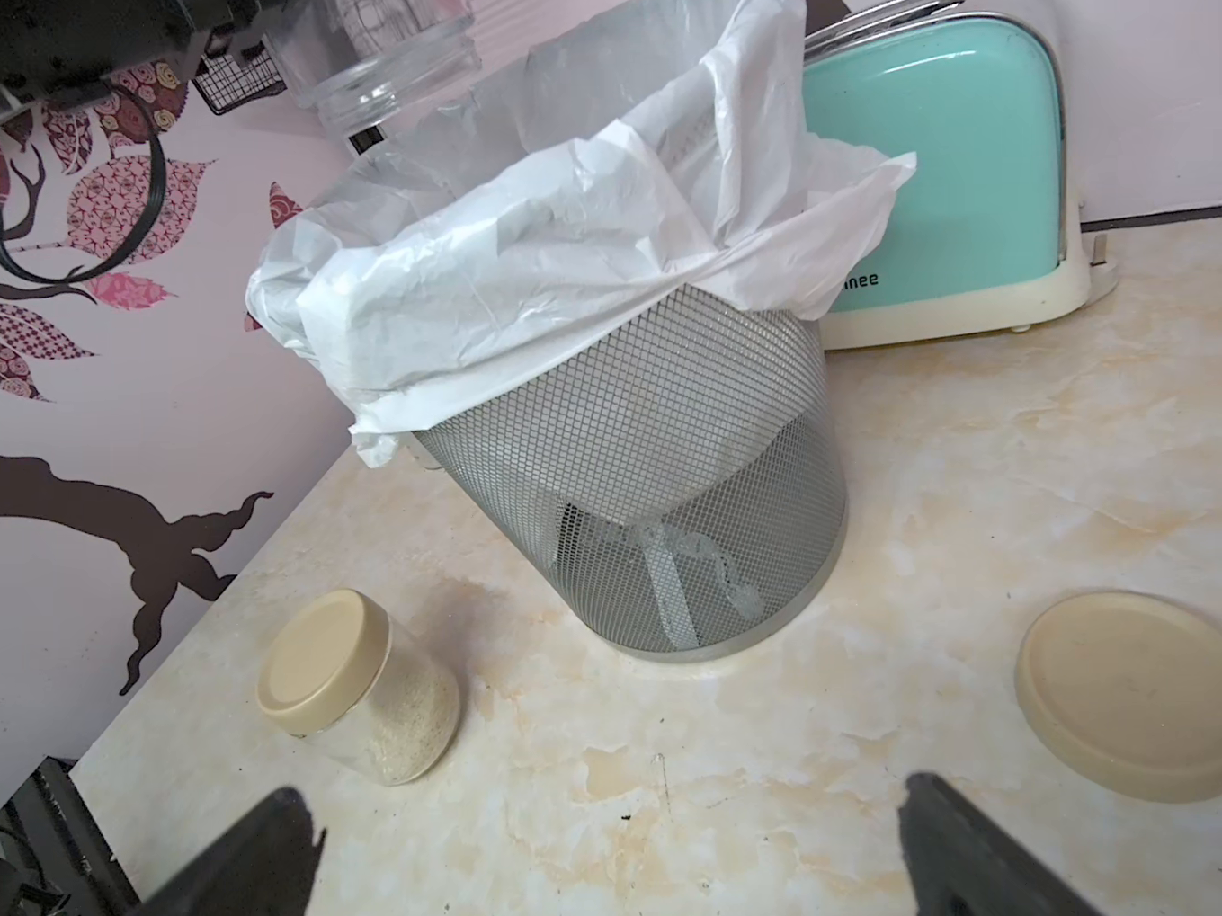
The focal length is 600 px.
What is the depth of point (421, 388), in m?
0.230
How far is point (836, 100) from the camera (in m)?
0.384
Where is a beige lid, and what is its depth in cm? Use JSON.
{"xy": [1141, 701], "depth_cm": 26.6}
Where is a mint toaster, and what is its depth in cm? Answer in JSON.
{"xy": [931, 75], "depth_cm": 35.7}
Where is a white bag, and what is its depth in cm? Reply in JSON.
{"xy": [625, 169], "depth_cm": 17.9}
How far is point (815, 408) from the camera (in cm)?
31.7
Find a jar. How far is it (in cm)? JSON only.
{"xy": [355, 689], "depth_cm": 35.9}
